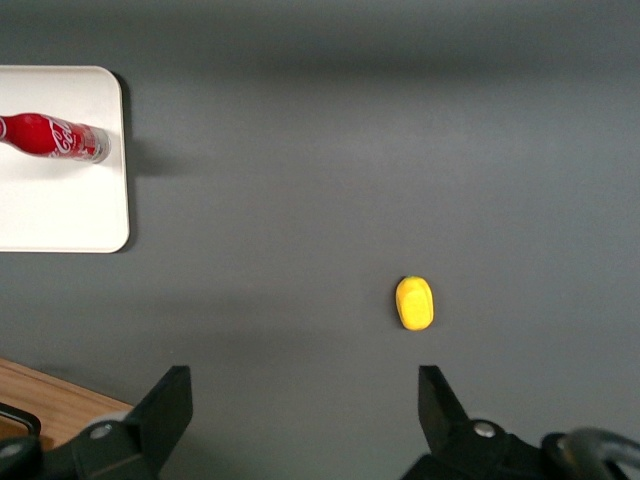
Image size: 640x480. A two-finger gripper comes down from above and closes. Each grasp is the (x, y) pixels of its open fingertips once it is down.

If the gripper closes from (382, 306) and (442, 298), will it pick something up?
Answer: Yes

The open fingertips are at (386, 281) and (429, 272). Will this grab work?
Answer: No

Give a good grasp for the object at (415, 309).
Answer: [[389, 305], [435, 296]]

